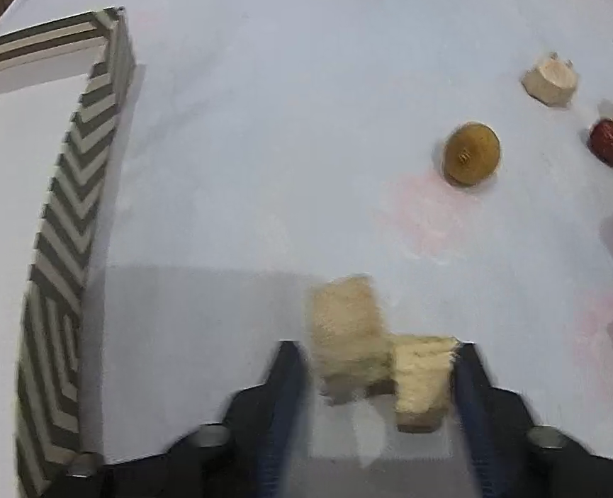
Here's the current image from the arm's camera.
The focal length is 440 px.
range pixel column 433, row 264 to the striped tray at column 57, row 228	0.13 m
the striped tray at column 57, row 228 depth from viewpoint	0.12 m
spatial distance pixel column 319, row 115 to pixel column 143, row 10	0.16 m
